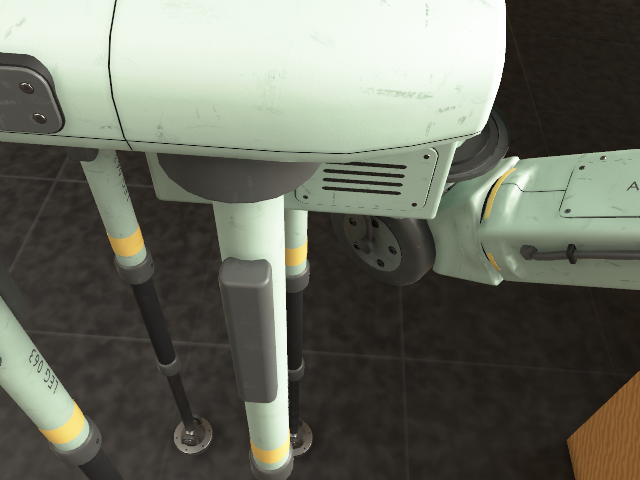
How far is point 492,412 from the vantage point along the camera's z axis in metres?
1.504

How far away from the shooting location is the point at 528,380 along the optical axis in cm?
156.8

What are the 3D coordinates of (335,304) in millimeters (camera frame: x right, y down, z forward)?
(47, 195, 1700)

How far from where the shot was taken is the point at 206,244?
1826mm

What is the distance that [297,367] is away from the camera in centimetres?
108.6

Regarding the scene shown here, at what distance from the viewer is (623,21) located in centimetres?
286.6

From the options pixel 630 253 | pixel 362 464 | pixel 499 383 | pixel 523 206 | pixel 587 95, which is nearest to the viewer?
pixel 630 253

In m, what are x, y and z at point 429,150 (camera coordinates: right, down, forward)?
(0.068, -0.056, 0.349)

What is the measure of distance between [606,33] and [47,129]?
10.284 ft

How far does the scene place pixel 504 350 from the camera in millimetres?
1625

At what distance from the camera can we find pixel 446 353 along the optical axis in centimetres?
161.1

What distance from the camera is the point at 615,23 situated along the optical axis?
284.9 centimetres

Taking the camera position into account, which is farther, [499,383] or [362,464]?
[499,383]

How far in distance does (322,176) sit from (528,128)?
2.126 m

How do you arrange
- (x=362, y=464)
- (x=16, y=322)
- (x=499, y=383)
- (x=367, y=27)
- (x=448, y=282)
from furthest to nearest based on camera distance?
(x=448, y=282) > (x=499, y=383) > (x=362, y=464) > (x=16, y=322) > (x=367, y=27)

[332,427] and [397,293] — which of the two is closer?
[332,427]

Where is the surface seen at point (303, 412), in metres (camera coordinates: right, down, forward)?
(-0.043, 0.454, 1.481)

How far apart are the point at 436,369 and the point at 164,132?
1.464 m

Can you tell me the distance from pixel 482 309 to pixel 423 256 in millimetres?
1311

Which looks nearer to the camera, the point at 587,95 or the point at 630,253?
the point at 630,253

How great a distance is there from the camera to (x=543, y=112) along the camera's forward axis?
2.352 meters

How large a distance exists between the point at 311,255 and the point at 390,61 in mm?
1611

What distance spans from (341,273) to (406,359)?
13.56 inches
